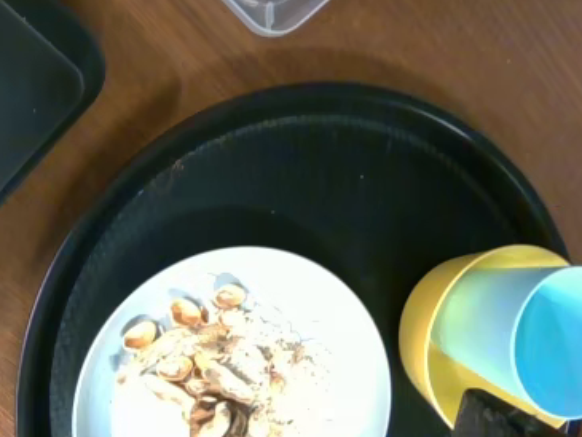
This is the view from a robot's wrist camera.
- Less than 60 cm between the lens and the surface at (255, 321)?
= yes
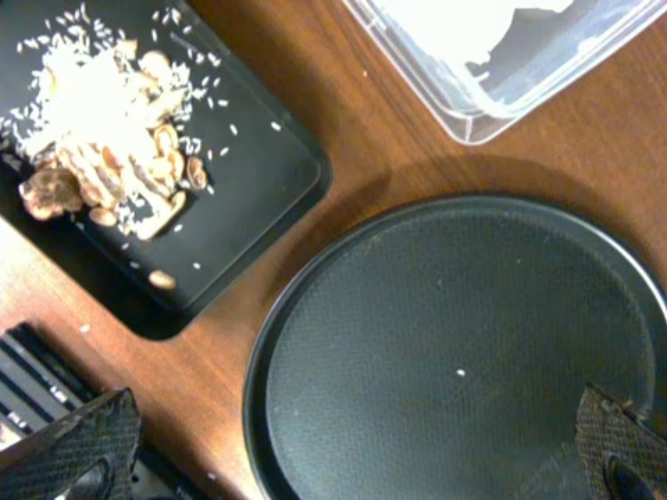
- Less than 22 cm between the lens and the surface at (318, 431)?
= no
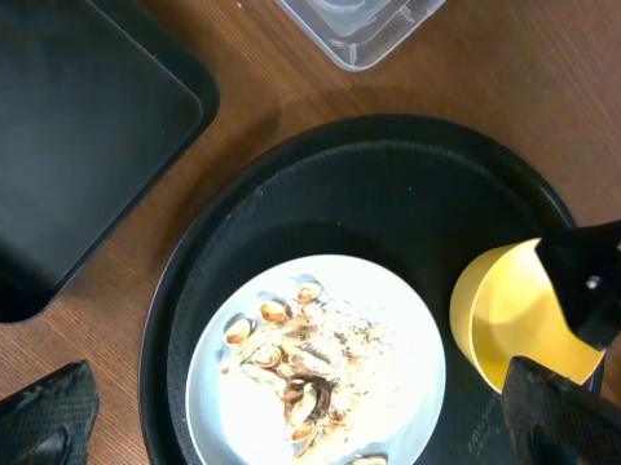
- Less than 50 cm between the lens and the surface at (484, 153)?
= yes
